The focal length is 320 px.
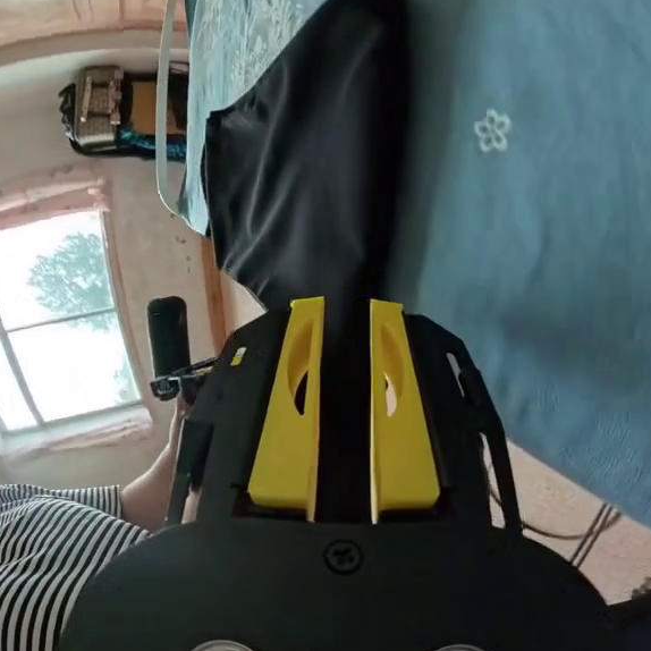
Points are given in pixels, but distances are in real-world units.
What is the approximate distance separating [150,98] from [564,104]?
116.11 inches

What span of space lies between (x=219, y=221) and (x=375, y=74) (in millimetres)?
429

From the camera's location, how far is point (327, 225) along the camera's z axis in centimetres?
29.7

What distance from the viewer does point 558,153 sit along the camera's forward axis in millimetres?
124

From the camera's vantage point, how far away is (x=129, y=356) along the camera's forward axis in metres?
3.597

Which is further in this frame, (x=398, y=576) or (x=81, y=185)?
(x=81, y=185)

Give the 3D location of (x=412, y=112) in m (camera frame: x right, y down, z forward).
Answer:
(0.062, -0.156, 0.198)

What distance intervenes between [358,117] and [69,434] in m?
4.901

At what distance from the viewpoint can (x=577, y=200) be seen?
12.3 centimetres

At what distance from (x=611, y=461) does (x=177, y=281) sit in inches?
155.43

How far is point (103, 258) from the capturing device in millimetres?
3056

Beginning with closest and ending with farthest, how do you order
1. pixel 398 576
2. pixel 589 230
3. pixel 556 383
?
pixel 398 576 < pixel 589 230 < pixel 556 383

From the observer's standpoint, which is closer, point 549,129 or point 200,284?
point 549,129

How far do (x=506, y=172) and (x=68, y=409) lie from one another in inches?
200.37

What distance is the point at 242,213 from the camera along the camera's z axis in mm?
495

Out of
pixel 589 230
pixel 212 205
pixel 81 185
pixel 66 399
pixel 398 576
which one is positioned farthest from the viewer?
pixel 66 399

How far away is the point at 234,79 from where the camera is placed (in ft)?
1.710

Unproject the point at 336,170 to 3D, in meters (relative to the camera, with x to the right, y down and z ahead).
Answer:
(0.008, -0.139, 0.267)

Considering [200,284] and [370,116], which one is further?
[200,284]

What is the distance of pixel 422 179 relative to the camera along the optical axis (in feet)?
0.687

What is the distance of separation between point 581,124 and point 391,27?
158 mm

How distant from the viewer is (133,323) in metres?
3.464

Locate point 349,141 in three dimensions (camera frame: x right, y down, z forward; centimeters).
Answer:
(1.9, -15.3, 23.9)
